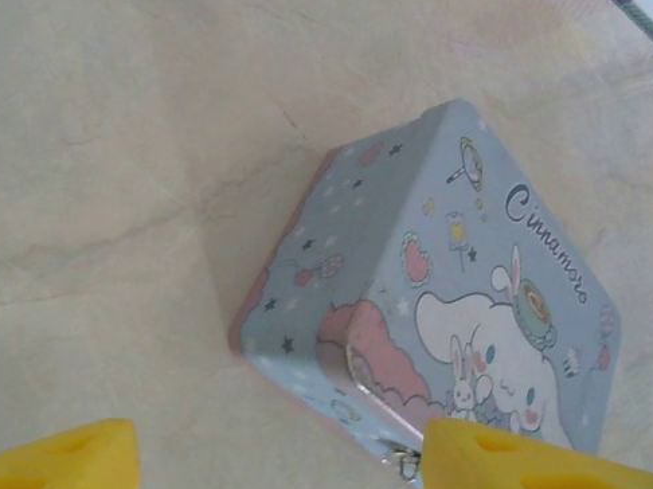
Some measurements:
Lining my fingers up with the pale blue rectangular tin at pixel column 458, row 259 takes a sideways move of 2.7 inches right.
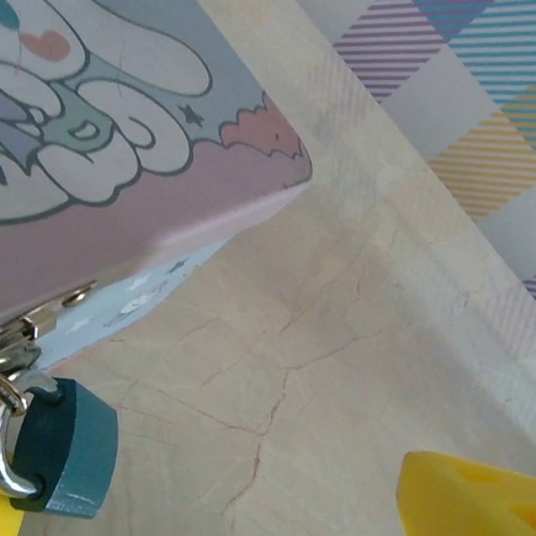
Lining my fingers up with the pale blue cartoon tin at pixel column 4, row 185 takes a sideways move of 1.0 inches left.
